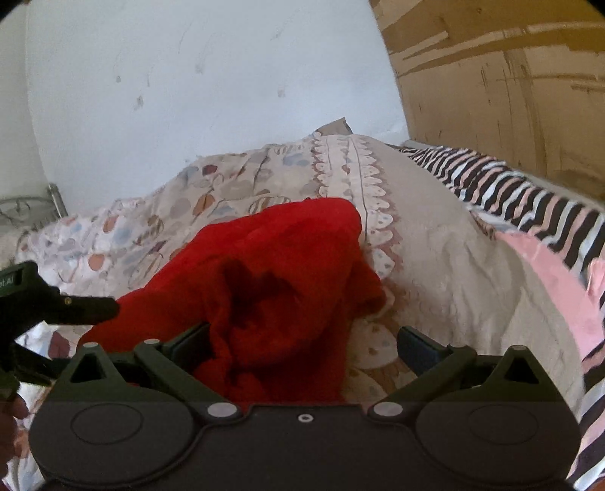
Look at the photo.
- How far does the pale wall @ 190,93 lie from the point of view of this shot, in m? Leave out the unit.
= 1.237
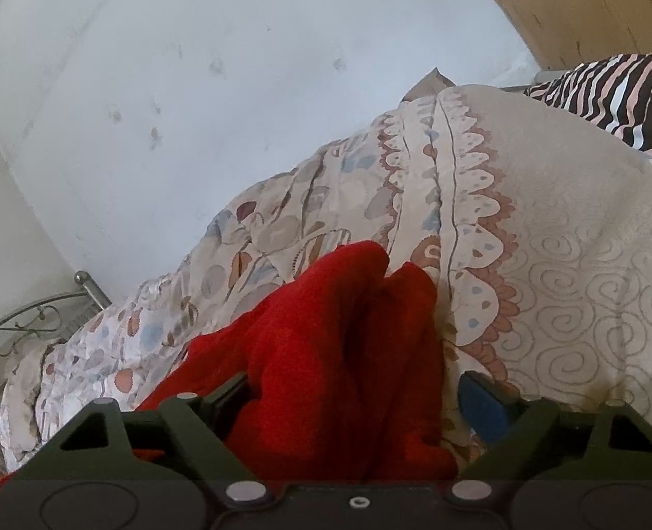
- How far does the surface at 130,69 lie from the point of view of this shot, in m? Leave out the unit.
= 1.370
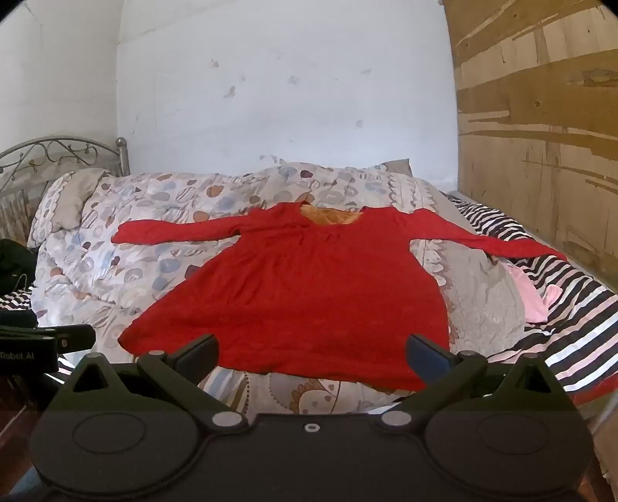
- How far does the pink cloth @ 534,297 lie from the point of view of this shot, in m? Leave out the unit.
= 0.365
